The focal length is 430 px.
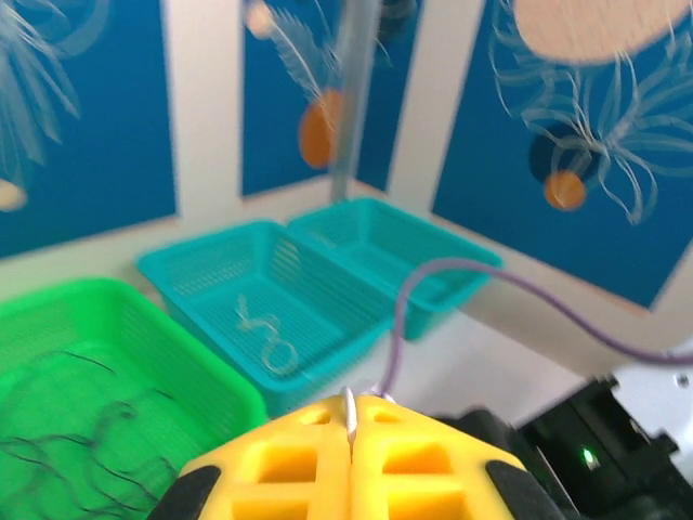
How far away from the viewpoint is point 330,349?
0.667 metres

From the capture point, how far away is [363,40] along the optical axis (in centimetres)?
83.7

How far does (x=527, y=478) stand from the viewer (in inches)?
2.37

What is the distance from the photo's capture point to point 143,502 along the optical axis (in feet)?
1.424

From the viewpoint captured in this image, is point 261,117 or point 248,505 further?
point 261,117

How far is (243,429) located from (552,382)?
1.618ft

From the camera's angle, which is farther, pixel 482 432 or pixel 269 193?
pixel 269 193

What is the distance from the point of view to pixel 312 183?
3.094ft

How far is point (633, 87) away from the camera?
0.594 metres

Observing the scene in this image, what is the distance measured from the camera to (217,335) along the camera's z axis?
0.517m

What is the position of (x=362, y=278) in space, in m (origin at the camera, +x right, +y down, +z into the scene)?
(0.024, 0.031, 0.667)

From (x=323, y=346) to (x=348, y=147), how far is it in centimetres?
47.3

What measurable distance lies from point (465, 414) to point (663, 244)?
21.75 inches

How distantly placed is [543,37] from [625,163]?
0.229 meters

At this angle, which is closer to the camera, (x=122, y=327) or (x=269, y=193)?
(x=122, y=327)

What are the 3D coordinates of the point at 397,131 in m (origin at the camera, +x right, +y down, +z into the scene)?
(0.104, -0.261, 0.871)

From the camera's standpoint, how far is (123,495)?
43.7cm

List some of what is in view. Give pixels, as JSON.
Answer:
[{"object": "whitish strand", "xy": [351, 407]}]
